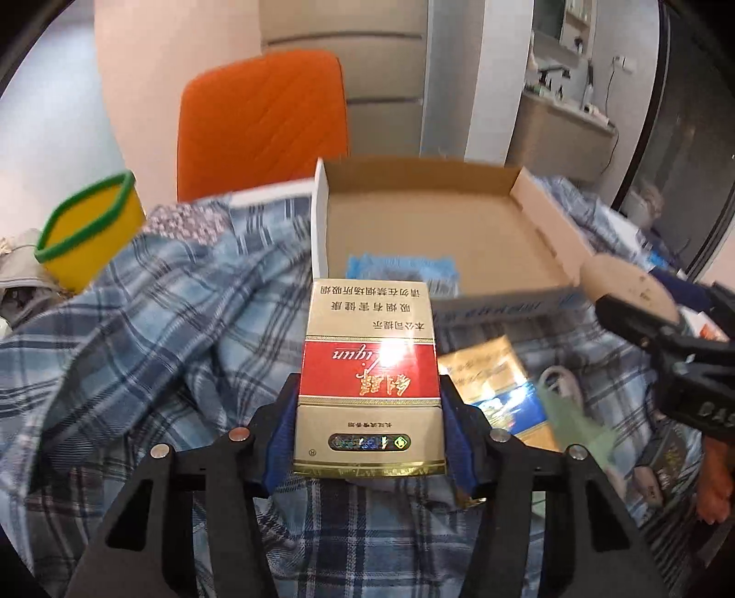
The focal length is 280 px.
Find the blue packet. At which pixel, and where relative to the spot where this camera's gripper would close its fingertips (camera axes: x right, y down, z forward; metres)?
(404,271), offset (0.025, -0.057, 0.047)

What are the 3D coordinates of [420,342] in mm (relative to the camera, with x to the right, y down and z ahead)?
(22, 14, 116)

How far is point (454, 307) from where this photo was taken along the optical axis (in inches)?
6.62

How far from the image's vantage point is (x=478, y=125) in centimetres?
92.1

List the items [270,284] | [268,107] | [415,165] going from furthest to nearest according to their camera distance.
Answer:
[268,107]
[415,165]
[270,284]

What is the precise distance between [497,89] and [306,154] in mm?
934

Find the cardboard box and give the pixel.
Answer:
(321, 221)

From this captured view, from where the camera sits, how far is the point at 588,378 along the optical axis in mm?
163

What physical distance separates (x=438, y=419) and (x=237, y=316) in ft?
0.525

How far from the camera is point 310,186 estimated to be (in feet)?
1.014

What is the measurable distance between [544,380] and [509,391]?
2.01 inches

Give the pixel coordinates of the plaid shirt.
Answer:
(151, 331)

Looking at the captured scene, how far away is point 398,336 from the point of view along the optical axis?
11.6 cm

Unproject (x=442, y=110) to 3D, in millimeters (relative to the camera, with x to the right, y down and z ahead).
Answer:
(366, -938, 1076)

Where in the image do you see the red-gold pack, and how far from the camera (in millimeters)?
(369, 377), 105 millimeters

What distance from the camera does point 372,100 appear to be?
2.421ft

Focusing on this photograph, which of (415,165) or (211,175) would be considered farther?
(211,175)

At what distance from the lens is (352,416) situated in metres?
0.097

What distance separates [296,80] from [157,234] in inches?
14.49

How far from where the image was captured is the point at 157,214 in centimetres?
22.8

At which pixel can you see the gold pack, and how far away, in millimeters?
(494, 382), 137 millimeters

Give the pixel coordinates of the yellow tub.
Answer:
(87, 239)

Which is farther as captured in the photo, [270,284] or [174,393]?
[270,284]
